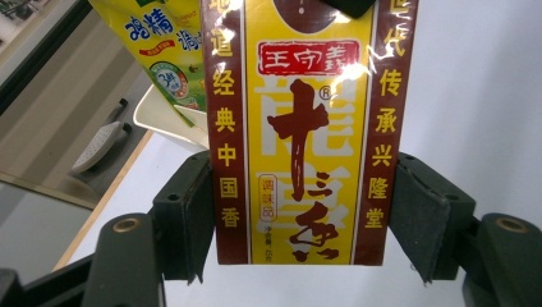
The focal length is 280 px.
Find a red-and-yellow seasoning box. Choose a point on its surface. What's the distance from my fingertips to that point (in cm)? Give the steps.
Where the fingertips would meet: at (295, 172), depth ≈ 11.4 cm
Red-and-yellow seasoning box: at (307, 67), depth ≈ 7.5 cm
Ahead = object depth - fingertip depth = 7.5 - 11.4 = -3.9 cm
Right of the fingertips ≈ 0.0 cm
Down from the fingertips ≈ -3.1 cm
Distance = √(ahead² + right² + down²) = √((-3.9)² + 0.0² + (-3.1)²) = 5.0 cm
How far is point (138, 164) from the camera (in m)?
0.418
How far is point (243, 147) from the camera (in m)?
0.079
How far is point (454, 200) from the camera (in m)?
0.063
